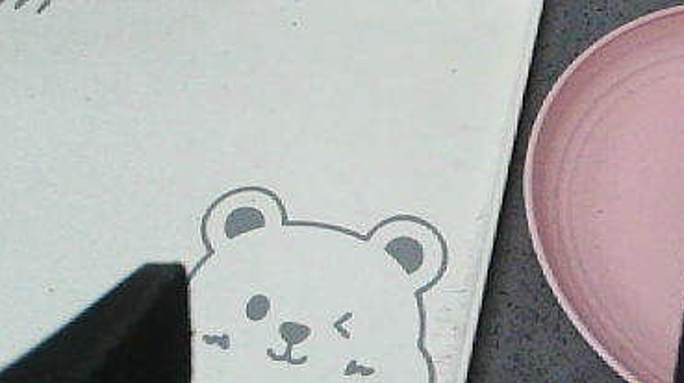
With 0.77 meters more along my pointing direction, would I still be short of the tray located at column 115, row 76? No.
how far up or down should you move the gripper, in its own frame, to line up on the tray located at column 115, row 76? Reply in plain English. The up/down offset of the tray located at column 115, row 76 from the tool axis, in gripper coordinates, is 7.2 centimeters down.
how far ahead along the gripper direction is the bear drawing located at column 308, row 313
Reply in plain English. Ignoring sideways offset, the bear drawing located at column 308, row 313 is ahead of the fingertips along the approach axis by 21.1 centimeters.
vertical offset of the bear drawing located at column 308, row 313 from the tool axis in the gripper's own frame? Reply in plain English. The up/down offset of the bear drawing located at column 308, row 313 from the tool axis, in gripper coordinates, is 13.9 centimeters down.
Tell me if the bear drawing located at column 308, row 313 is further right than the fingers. No.
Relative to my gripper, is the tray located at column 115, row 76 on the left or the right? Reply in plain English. The lateral correction needed for the tray located at column 115, row 76 is to the left.
